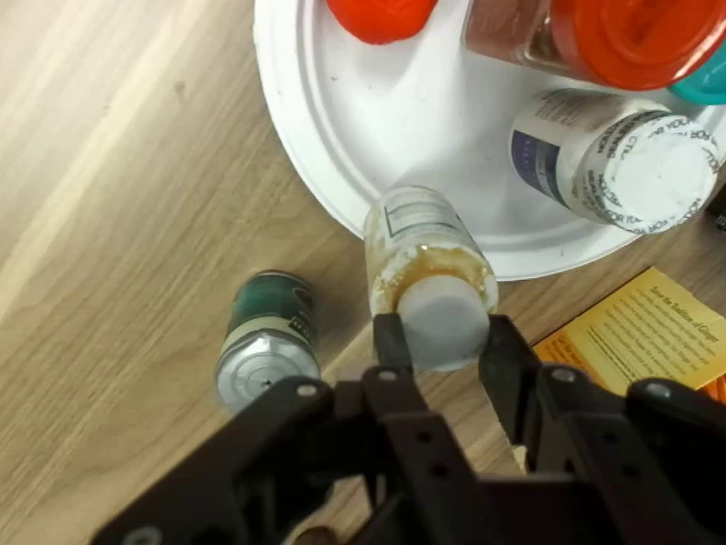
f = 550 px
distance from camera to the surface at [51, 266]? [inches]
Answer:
It's about 10.7 inches away.
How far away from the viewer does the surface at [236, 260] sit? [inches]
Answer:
It's roughly 10.9 inches from the lens.
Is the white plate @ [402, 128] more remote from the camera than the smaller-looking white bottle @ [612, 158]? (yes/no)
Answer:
Yes
